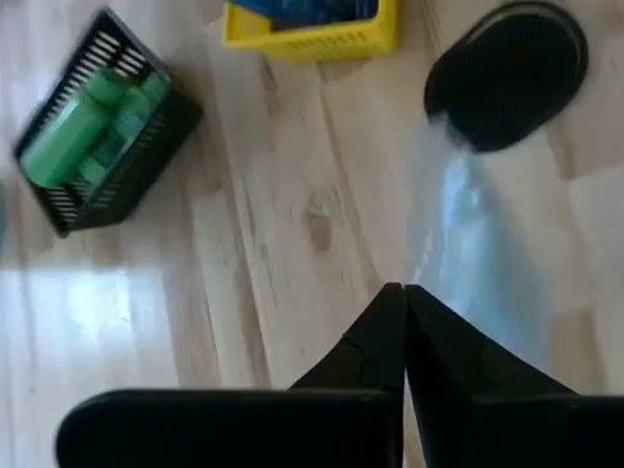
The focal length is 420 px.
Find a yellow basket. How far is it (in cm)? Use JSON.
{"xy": [341, 40], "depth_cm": 26.0}
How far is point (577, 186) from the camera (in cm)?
23.3
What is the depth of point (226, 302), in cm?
32.1
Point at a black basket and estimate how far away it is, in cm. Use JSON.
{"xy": [104, 207], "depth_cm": 33.8}
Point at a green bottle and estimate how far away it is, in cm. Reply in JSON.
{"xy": [55, 154], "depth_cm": 30.9}
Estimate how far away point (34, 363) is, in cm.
40.7
